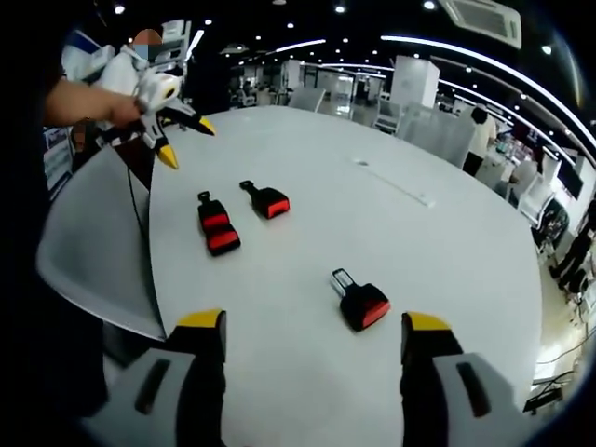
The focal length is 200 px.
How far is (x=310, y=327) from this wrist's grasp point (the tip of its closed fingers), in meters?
0.103

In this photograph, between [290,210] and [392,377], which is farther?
[290,210]

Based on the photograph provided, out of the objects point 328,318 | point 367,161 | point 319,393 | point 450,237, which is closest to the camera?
point 319,393

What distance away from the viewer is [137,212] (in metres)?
0.330

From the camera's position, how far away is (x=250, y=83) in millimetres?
4655

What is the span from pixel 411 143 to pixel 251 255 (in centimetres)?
107.5

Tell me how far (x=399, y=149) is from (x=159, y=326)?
1002mm

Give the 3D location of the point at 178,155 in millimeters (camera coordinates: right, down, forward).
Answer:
(-494, -289, 618)

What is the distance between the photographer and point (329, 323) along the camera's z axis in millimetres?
217

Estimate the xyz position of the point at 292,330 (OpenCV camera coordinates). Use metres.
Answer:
(-0.014, 0.118, 0.209)

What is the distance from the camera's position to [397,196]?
1.473 ft

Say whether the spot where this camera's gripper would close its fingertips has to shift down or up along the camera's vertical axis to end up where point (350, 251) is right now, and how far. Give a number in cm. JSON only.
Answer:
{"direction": "up", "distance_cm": 2.5}

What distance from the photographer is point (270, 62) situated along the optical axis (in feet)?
14.986

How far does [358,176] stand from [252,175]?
0.928ft

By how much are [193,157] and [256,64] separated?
637.8 centimetres

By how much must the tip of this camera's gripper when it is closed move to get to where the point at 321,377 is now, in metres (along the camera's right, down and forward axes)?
(0.014, 0.097, 0.041)

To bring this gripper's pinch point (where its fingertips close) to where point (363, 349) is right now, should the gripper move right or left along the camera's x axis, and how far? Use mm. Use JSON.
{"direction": "right", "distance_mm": 65}

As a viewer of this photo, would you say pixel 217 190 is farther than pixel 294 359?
Yes

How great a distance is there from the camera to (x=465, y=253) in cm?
31.3

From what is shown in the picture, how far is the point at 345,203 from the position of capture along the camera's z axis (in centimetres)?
40.7

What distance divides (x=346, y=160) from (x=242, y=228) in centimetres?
42.0

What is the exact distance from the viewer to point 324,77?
4.911 m

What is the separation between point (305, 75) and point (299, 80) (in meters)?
0.304

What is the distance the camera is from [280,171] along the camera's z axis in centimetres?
50.3

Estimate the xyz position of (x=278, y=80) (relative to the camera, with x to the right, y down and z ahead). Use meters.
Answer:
(-0.833, -4.820, 5.044)

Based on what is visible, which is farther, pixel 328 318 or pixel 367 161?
pixel 367 161

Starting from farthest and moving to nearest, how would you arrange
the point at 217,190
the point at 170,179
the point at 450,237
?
the point at 170,179 → the point at 217,190 → the point at 450,237
